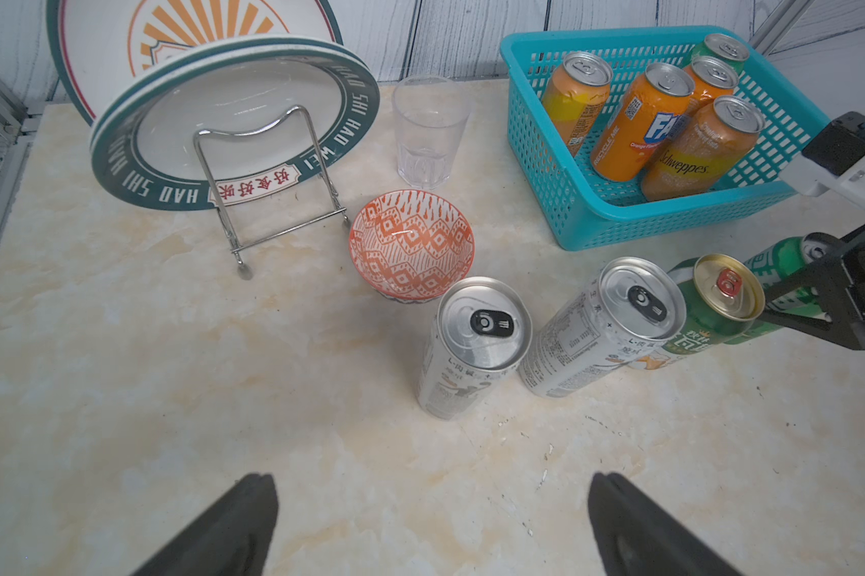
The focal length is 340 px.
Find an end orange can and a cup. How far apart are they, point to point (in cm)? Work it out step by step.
End orange can: at (652, 107), depth ≈ 35.8 cm
Cup: at (433, 128), depth ≈ 33.1 cm
Offset in the image plane ≈ 23.3 cm
Depth offset = 35.8 − 33.1 = 2.7 cm
Straight-line distance = √(offset in the image plane² + depth offset²) = √(23.3² + 2.7²) = 23.5 cm
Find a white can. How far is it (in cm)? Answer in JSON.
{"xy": [622, 318], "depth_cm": 20.0}
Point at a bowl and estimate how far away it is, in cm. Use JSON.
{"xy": [412, 240], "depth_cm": 35.8}
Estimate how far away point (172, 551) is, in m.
0.06
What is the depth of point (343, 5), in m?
0.42
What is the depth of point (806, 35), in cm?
56.1
